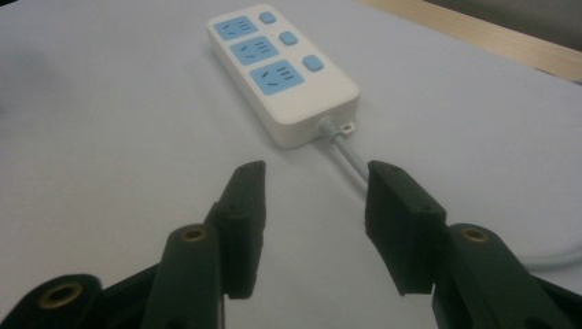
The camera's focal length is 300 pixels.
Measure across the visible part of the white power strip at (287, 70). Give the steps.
Real size ≈ 7.5 cm
Edges: (247, 98), (319, 49)
Size in the image = √((319 − 247)² + (98 − 49)²) = 87 px
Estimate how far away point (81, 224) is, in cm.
19.7
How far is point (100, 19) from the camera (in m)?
0.35
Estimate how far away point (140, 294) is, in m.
0.06
